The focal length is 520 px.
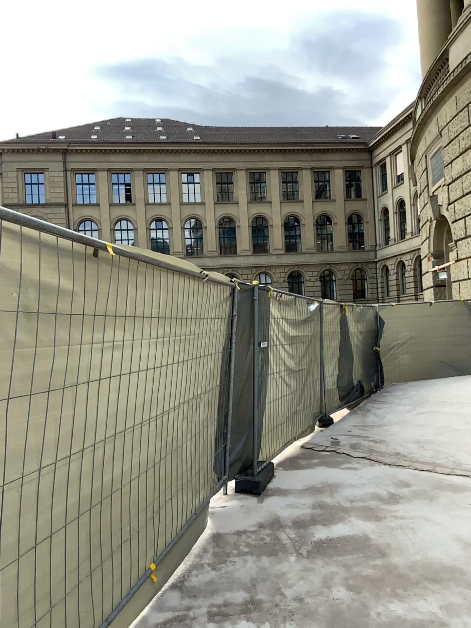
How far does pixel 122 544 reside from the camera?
9.02 feet

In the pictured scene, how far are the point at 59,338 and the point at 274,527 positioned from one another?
2.62 meters

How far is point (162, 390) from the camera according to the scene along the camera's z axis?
3219mm

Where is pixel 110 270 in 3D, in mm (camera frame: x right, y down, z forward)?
(-598, -201, 2484)

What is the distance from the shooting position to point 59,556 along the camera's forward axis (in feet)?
7.02

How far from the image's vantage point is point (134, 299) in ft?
9.02

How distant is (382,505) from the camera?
4430mm

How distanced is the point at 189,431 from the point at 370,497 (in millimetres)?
1872

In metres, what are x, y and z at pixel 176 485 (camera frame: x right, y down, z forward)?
(-0.41, 1.19, 3.58)

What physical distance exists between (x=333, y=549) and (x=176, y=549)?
1066 mm

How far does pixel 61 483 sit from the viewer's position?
2.14 m

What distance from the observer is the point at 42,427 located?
78.7 inches

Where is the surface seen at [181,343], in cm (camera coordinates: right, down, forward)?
(-37, 21, 357)

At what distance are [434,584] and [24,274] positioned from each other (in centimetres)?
285

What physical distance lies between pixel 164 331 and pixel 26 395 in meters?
1.35

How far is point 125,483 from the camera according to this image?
9.02ft

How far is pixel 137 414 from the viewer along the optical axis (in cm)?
286
